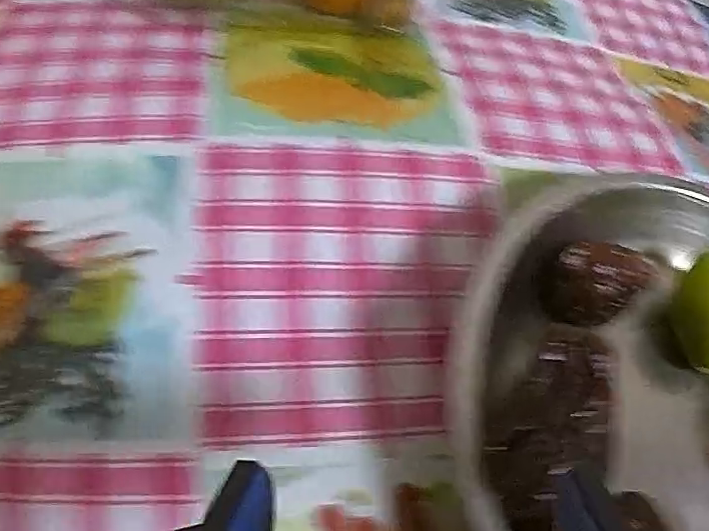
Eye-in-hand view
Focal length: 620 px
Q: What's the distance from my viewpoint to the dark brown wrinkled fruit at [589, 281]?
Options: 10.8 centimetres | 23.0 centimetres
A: 23.0 centimetres
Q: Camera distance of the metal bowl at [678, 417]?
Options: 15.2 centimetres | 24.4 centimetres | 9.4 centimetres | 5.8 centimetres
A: 24.4 centimetres
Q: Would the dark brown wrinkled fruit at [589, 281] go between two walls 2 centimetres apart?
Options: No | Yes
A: No
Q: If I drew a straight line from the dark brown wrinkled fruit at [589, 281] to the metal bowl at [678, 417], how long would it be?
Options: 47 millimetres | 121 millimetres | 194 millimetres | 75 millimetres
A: 75 millimetres
